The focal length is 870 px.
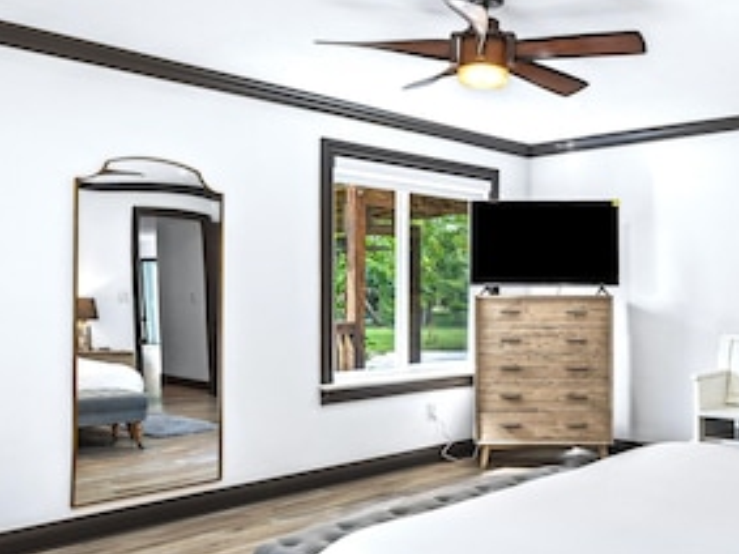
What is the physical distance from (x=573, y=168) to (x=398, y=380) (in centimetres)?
209

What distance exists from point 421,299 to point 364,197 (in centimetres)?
88

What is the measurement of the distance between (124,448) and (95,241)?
1046 mm

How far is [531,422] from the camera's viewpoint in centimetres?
576

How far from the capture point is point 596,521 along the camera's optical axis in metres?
2.39

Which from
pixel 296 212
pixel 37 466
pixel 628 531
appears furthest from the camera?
pixel 296 212

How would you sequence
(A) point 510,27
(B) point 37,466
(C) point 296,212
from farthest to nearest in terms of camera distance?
(C) point 296,212, (B) point 37,466, (A) point 510,27

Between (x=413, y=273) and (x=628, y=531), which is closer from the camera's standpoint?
(x=628, y=531)

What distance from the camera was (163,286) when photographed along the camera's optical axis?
188 inches

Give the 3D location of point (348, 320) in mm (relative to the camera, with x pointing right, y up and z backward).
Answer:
(-110, -279, -5781)

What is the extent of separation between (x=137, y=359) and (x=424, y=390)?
206 centimetres

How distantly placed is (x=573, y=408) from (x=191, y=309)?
99.6 inches

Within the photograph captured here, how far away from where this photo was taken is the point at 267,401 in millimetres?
5182

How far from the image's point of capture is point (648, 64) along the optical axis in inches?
167

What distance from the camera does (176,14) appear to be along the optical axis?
12.9 feet

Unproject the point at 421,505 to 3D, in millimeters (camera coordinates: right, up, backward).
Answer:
(176, -731, -2799)

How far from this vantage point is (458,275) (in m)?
6.38

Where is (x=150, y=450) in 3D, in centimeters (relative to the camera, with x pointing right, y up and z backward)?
(-109, -89, -478)

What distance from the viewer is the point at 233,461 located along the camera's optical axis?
5.06 metres

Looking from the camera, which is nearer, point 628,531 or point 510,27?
point 628,531

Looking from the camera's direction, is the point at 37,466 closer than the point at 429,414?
Yes

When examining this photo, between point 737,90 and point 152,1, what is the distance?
10.2 feet

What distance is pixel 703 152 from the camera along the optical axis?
18.3 feet
